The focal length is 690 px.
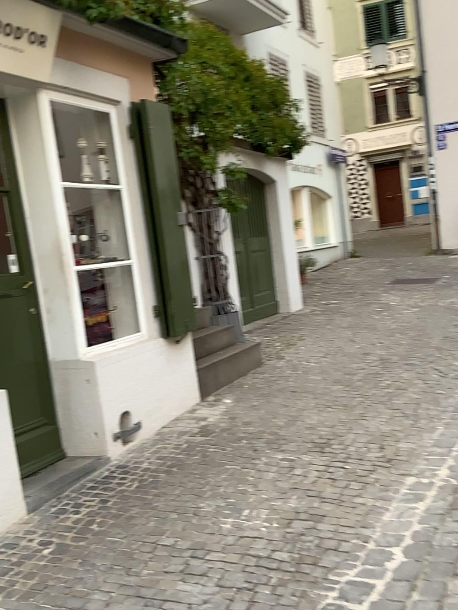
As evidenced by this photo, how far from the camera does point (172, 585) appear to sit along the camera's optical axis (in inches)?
109

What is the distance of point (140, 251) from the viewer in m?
4.97

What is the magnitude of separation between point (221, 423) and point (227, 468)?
33.7 inches

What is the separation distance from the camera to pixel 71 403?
4.39 m

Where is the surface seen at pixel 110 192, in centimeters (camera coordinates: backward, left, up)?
(-486, 81, 77)

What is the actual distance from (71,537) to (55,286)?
168 centimetres

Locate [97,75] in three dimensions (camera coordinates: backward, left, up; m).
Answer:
(-4.58, 0.85, 1.48)

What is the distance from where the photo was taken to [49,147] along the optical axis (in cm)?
436

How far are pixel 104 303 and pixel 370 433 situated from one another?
2.01 meters

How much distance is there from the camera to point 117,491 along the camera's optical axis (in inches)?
152

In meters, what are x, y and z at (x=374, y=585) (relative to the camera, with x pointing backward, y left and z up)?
(-2.60, -0.56, -1.08)

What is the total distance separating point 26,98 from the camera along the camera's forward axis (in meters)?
4.21

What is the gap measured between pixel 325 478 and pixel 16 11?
302cm

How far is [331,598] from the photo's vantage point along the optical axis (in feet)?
8.37

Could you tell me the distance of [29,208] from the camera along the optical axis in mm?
4314

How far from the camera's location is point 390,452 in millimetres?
4043
